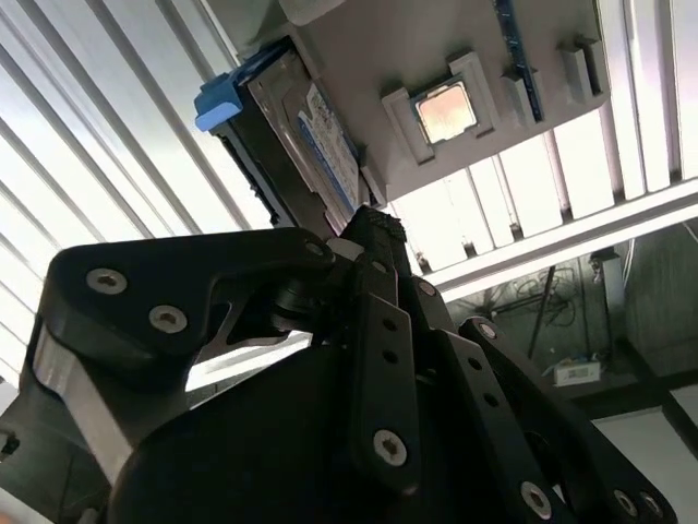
Question: Compute the depth of the point at (594, 391) in camera coordinates. No need to be exact.
Answer: 1616 mm

Question: Compute the depth of the point at (572, 492) in camera coordinates. No need to be exact.
Answer: 86 mm

Question: Compute the depth of the point at (621, 211) in camera coordinates. No need to be exact.
Answer: 339 mm

Question: Compute the depth of the point at (145, 161) in camera coordinates. No need to be exact.
Answer: 328 mm

Question: Compute the depth of the point at (95, 78) in camera coordinates. No need to be exact.
Answer: 296 mm

Question: Compute the depth of the point at (684, 173) in camera coordinates. No need to be exact.
Answer: 321 mm

Question: I want to know how far the point at (127, 42) is from the camera. No need to be exact.
Answer: 284 mm

Question: Measure how far the point at (145, 161) and the point at (684, 173) are from each other. No need to be exact.
Answer: 407 mm

